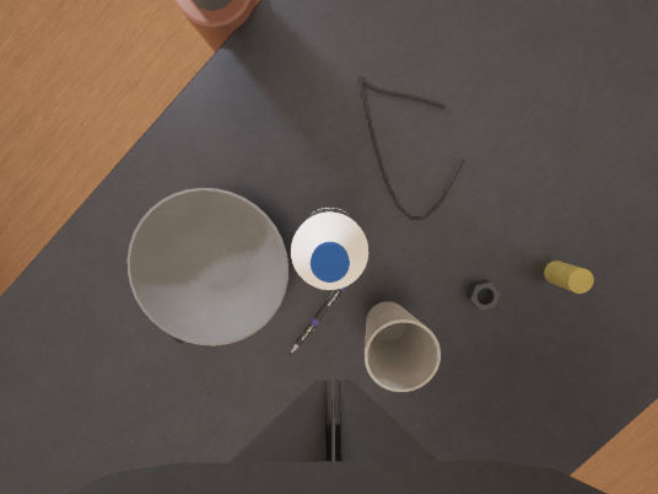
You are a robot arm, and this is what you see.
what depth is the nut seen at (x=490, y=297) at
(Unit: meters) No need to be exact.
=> 0.47
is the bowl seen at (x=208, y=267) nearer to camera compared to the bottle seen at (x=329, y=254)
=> No
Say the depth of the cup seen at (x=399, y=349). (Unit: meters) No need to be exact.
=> 0.46
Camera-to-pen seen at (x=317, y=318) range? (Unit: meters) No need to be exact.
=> 0.47
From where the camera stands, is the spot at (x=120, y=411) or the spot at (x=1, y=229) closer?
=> spot at (x=120, y=411)
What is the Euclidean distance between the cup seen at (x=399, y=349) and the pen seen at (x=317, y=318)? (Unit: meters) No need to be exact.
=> 0.11
